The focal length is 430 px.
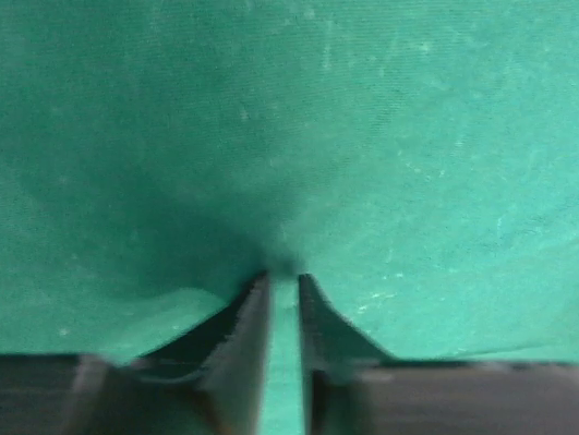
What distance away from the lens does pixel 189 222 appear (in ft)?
0.388

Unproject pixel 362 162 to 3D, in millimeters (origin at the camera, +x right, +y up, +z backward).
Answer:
(21, 16, -124)

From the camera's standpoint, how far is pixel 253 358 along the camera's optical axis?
0.104m

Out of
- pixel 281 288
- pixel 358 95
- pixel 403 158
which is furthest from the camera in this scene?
pixel 281 288

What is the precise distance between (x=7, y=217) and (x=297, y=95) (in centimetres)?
7.3

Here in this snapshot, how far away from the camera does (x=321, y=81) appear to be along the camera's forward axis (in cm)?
10.1

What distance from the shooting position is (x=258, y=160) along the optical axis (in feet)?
0.365

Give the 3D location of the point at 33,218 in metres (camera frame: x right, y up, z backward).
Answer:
(-0.060, 0.000, -0.101)

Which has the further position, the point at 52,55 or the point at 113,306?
the point at 113,306

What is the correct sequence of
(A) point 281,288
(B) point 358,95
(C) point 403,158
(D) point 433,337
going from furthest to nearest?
(D) point 433,337 > (A) point 281,288 > (C) point 403,158 > (B) point 358,95

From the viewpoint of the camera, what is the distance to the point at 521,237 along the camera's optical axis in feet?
0.618

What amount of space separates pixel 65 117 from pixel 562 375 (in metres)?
0.092

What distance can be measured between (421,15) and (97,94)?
7.2cm

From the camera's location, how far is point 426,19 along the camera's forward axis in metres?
0.099

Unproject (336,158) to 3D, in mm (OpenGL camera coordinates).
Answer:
(13, 16, -119)

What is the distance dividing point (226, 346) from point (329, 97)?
6.3cm

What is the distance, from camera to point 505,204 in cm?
16.4

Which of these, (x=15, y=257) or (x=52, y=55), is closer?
(x=52, y=55)

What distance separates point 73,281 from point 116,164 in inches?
1.65

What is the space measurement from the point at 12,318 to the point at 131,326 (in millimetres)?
34

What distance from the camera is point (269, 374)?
19.9 cm

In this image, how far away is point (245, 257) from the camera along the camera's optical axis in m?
0.136

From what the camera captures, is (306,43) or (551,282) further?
(551,282)
